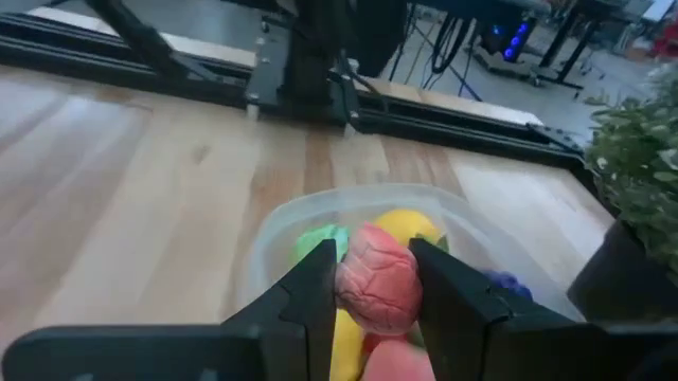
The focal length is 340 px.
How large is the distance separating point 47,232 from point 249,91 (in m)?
0.213

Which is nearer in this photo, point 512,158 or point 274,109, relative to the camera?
point 274,109

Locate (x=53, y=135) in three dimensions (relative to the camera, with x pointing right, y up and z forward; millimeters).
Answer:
(-229, 45, 272)

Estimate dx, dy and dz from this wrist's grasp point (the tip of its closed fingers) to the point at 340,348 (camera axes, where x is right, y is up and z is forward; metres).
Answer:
(-0.011, -0.051, 0.043)

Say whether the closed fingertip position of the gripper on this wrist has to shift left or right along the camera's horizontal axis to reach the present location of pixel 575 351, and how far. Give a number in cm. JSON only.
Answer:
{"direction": "right", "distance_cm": 1.9}

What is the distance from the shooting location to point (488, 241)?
0.839ft

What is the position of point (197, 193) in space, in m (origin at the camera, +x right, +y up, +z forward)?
(-0.109, -0.001, 0.262)

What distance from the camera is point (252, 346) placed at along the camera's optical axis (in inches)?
1.65

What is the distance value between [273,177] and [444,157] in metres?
0.207

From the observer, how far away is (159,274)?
20.3cm

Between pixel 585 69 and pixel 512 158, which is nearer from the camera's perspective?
pixel 512 158

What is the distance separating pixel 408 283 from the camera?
3.54 inches

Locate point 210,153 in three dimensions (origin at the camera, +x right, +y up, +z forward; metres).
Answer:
(-0.114, 0.034, 0.302)

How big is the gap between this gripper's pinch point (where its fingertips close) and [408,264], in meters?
0.019

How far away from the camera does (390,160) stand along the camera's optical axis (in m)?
0.366

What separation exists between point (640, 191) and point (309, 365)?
0.637 feet

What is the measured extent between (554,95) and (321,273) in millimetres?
4327

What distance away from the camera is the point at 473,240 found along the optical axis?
0.261 meters

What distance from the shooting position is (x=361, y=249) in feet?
0.300

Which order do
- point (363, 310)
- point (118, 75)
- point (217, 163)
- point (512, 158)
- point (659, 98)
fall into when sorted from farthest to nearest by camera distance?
point (512, 158) → point (118, 75) → point (217, 163) → point (659, 98) → point (363, 310)

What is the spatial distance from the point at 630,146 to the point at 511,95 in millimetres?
3534

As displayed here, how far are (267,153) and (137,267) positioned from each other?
0.153 meters

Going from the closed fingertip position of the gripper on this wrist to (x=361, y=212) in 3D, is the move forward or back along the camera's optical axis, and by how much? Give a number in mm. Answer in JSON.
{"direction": "forward", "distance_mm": 127}

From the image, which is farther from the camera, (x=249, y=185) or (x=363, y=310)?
(x=249, y=185)

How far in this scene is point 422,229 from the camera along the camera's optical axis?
218mm

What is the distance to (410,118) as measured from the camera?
0.423 meters

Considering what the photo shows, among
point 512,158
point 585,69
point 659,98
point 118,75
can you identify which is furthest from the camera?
point 585,69
